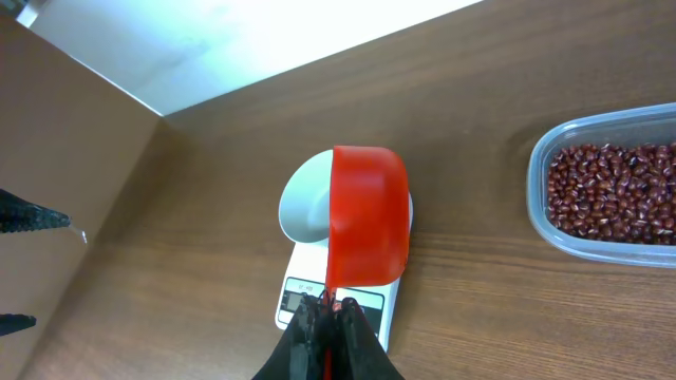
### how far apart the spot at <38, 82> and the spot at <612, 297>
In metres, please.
Just about 1.177 metres.

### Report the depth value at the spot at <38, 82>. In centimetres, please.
Depth: 84.9 centimetres.

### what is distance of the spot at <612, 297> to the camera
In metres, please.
Depth: 0.272 metres.

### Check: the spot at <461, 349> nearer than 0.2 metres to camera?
no

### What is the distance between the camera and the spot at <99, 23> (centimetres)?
That's 78.0 centimetres.

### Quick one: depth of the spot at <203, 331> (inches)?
About 20.1 inches from the camera.

